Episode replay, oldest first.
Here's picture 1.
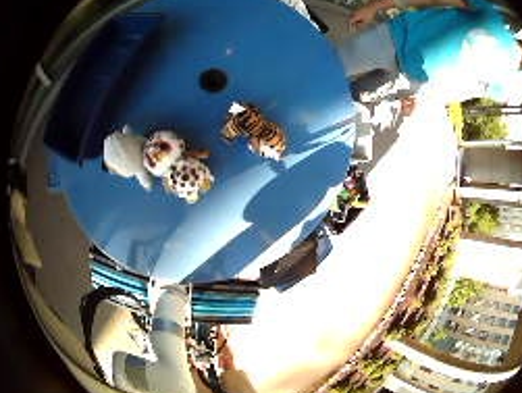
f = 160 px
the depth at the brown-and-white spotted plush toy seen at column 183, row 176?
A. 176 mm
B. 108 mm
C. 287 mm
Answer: C
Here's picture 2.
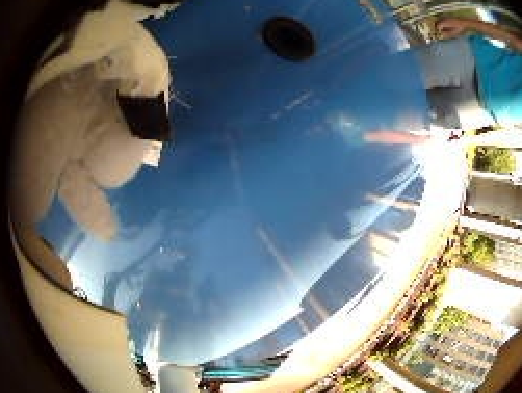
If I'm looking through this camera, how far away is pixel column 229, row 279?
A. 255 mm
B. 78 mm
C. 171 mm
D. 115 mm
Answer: C
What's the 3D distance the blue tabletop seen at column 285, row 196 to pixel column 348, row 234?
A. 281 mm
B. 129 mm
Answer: B
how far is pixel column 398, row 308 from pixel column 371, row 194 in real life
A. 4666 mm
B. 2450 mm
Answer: A
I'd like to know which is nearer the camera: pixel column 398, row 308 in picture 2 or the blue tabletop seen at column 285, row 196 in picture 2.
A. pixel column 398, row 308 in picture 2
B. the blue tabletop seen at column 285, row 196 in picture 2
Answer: B
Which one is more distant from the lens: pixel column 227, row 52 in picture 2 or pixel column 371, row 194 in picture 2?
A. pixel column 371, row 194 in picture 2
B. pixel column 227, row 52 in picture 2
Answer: A
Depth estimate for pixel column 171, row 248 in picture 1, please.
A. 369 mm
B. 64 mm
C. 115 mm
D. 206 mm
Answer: A
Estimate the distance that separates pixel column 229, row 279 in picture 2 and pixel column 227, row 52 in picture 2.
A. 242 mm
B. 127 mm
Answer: A
